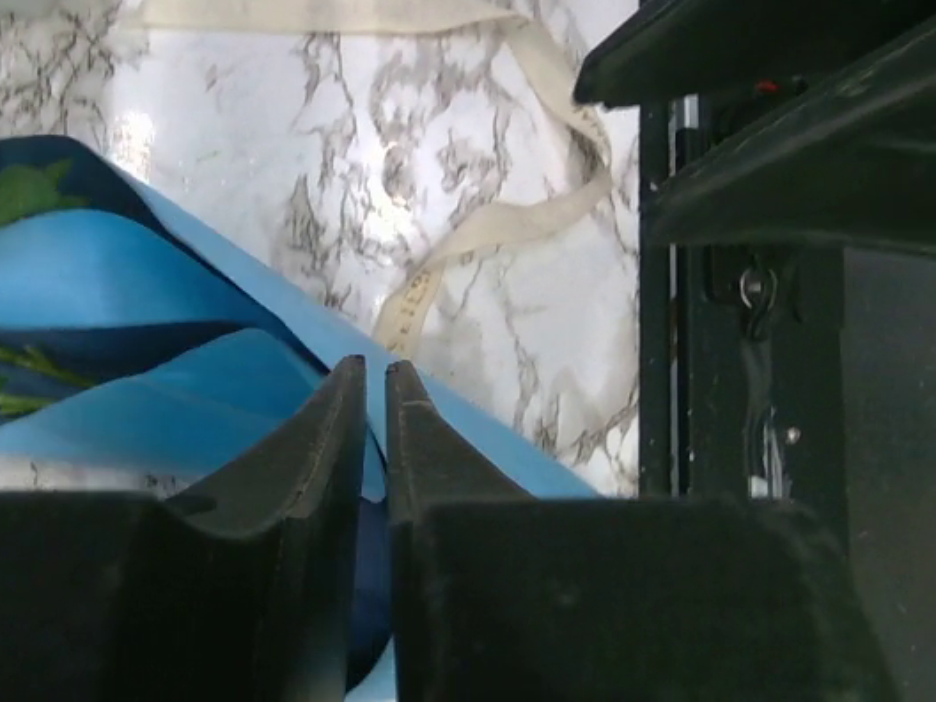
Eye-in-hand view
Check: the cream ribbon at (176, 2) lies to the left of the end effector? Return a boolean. True
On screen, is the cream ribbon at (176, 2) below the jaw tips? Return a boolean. False.
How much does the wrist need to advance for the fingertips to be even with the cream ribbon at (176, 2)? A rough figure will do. 25 centimeters.
